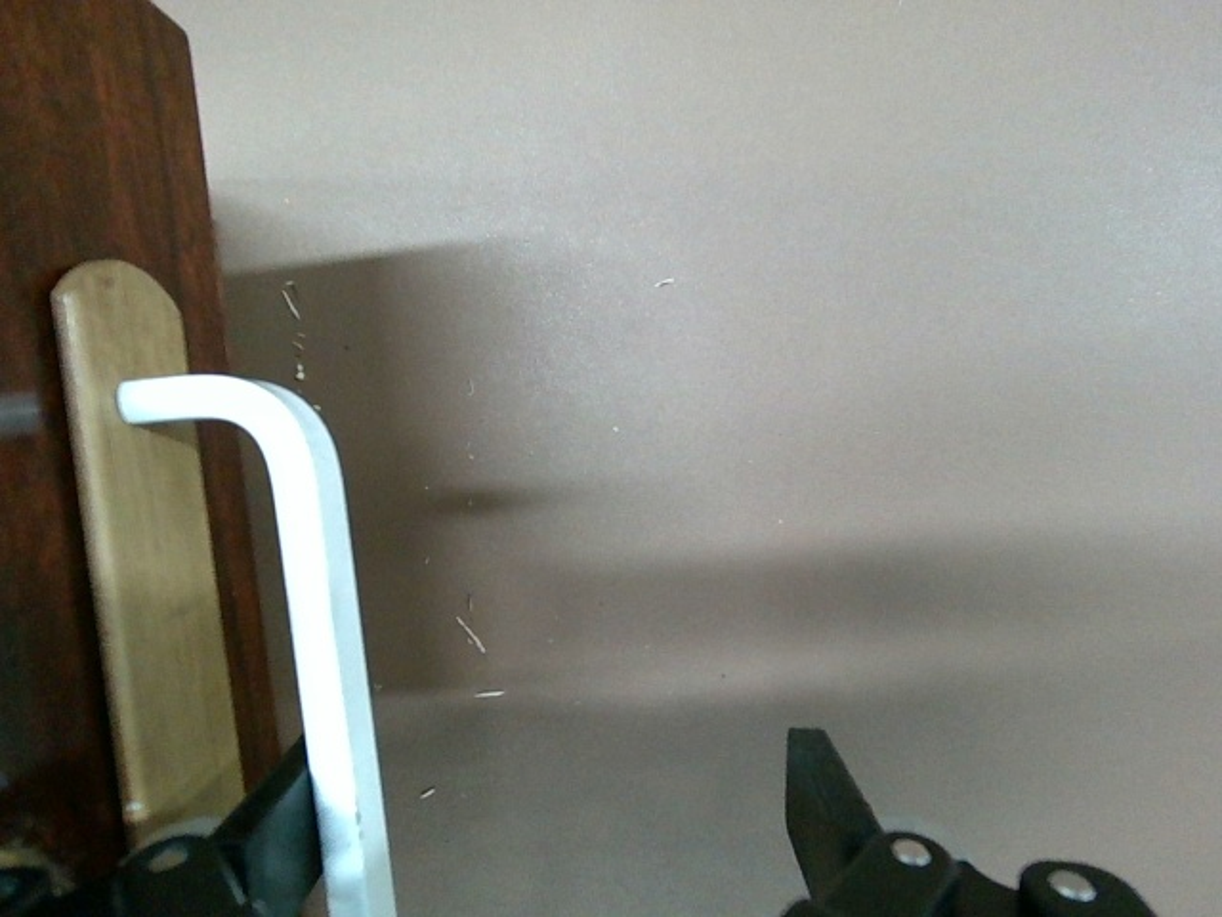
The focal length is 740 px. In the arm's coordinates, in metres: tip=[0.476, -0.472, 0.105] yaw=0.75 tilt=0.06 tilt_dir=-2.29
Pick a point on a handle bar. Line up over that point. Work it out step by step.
Handle bar: at (327, 631)
Spot straight below the gripper: (607, 605)
Gap right in the image ≈ -0.037 m
Gap up in the image ≈ 0.038 m, after correcting for the viewing angle (in raw pixels, the point is below the landing spot)
Image right, in the arm's axes = (cos(yaw), sin(yaw)) = (cos(0.75), sin(0.75)) = (0.732, 0.682)
Image up, in the arm's axes = (-sin(yaw), cos(yaw)) = (-0.682, 0.732)
Move = gap right * image right + gap up * image up = -0.037 * (0.732, 0.682) + 0.038 * (-0.682, 0.732) = (-0.053, 0.003) m
New position = tip + move = (0.476, -0.472) + (-0.053, 0.003) = (0.423, -0.469) m
Length of the move = sqrt((-0.053)^2 + 0.003^2) = 0.053 m
Already lined up (within 0.02 m)? 0.053 >= 0.02, so no
